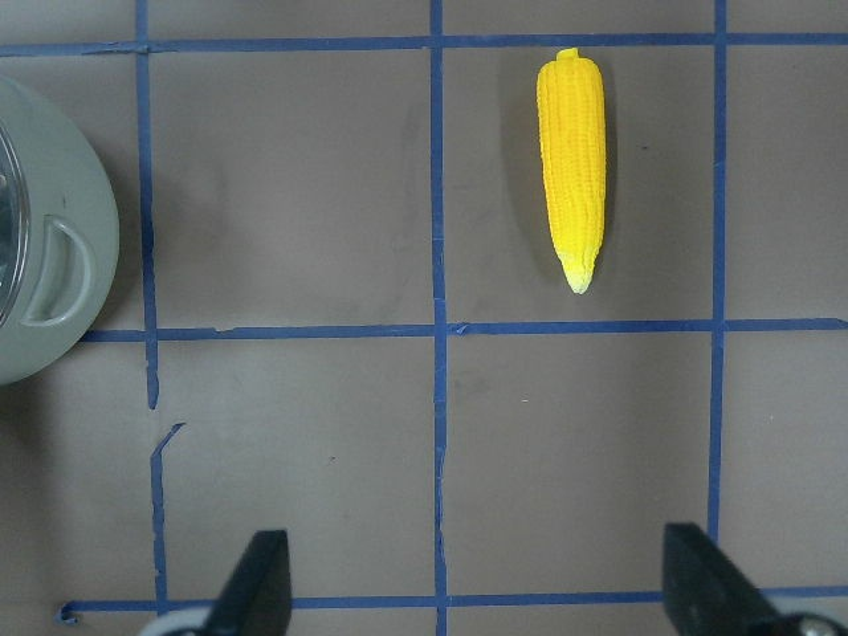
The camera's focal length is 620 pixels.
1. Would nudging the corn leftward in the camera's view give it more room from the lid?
No
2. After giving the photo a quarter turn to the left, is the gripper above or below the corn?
Below
